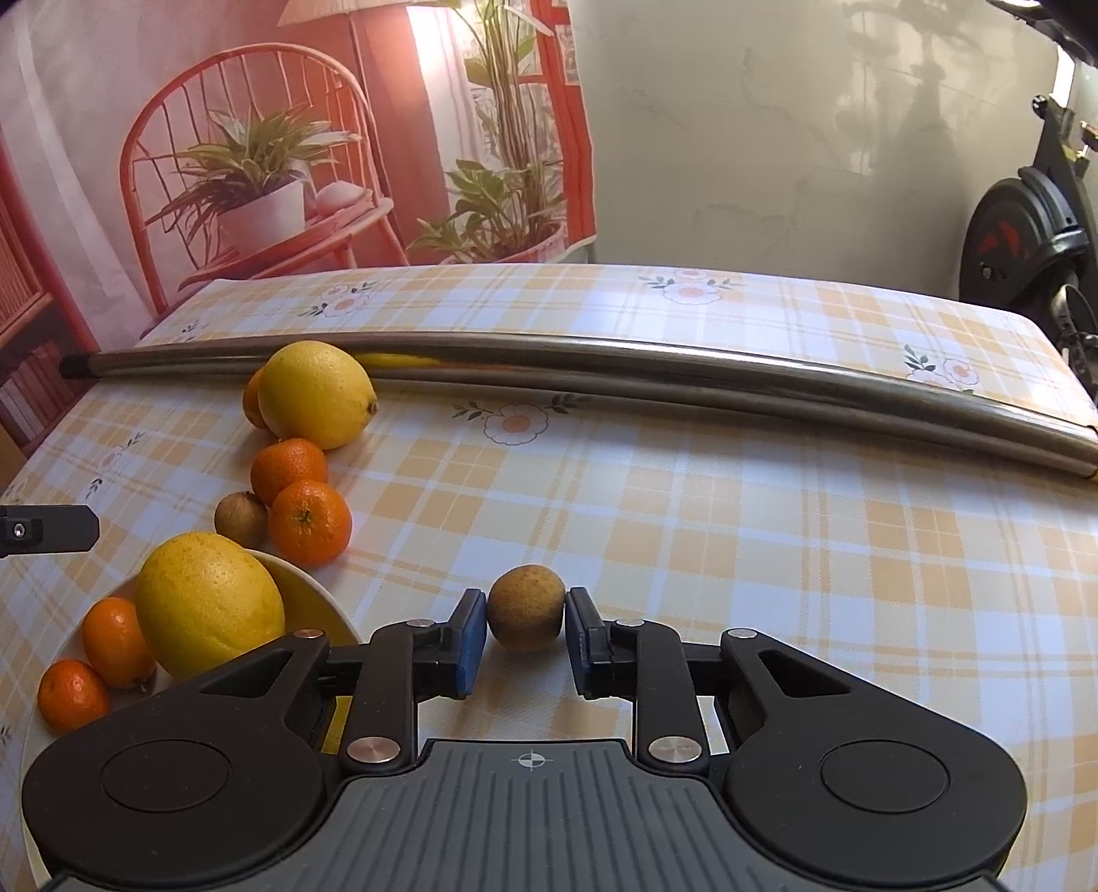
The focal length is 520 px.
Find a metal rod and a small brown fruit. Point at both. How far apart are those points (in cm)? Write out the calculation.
Metal rod: at (618, 364), depth: about 23.1 cm
Small brown fruit: at (527, 608), depth: about 13.1 cm
Difference across the image: about 9.6 cm
Depth difference = 23.1 - 13.1 = 10.0 cm
Straight-line distance = sqrt(difference across the image^2 + depth difference^2) = sqrt(9.6^2 + 10.0^2) = 13.9 cm
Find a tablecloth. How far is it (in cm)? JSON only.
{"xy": [755, 549], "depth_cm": 17.8}
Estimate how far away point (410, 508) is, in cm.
22.0
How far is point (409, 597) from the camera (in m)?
0.189
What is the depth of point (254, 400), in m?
0.259
